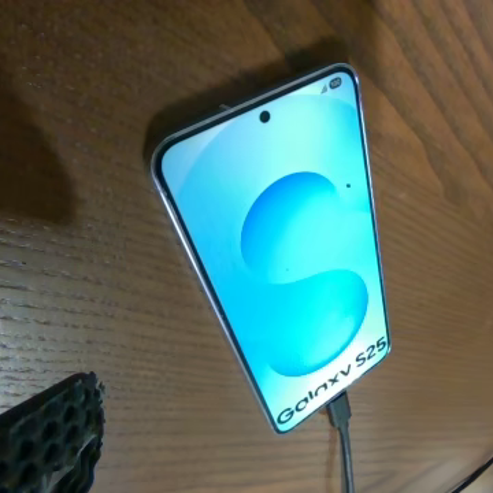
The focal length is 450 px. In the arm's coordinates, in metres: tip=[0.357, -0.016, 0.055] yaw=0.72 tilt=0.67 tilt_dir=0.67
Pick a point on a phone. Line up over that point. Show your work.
Phone: pixel (262, 171)
Going straight down, the gripper lands at: (178, 275)
Offset right in the picture ≈ 0.026 m
Offset up in the picture ≈ 0.031 m
Picture right, in the arm's axes = (cos(yaw), sin(yaw)) = (cos(0.72), sin(0.72)) = (0.752, 0.659)
Picture up, in the arm's axes = (-sin(yaw), cos(yaw)) = (-0.659, 0.752)
Move = offset right × picture right + offset up × picture up = 0.026 × (0.752, 0.659) + 0.031 × (-0.659, 0.752) = (-0.001, 0.040) m
Target = tip + move = (0.357, -0.016) + (-0.001, 0.040) = (0.356, 0.024) m
Distance to move = √((-0.001)² + 0.040²) = 0.040 m
Lined up already (within 0.02 m)? 0.040 ≥ 0.02, so no
